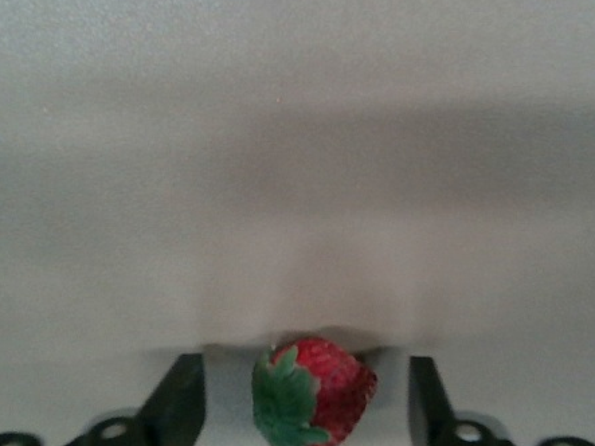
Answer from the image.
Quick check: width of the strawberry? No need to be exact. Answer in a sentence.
The strawberry measures 3 cm across.
